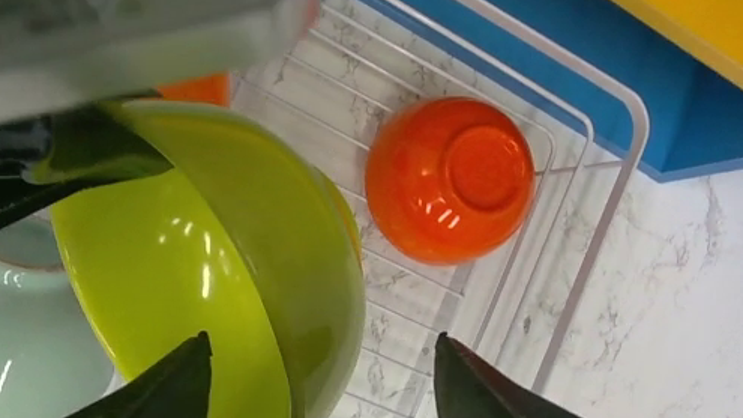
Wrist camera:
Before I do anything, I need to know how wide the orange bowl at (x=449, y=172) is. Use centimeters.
10.1 cm
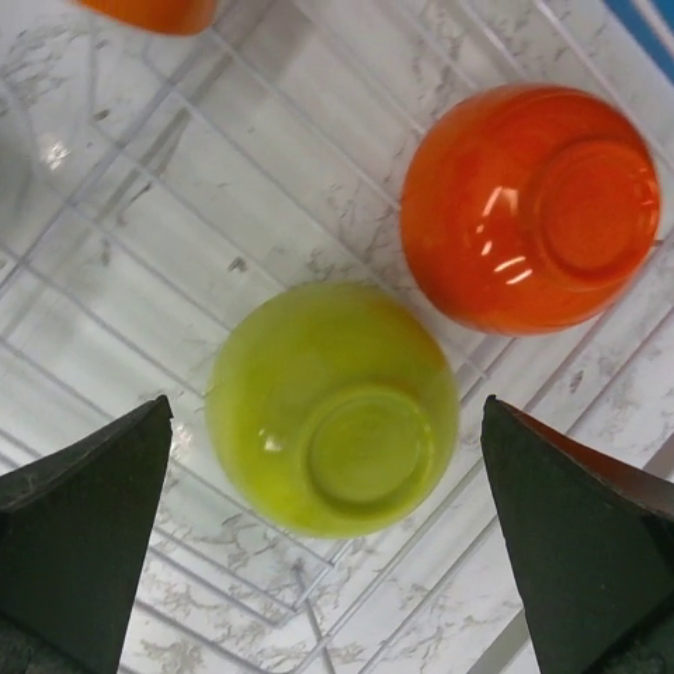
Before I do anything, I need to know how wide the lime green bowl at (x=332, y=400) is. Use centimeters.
9.5 cm
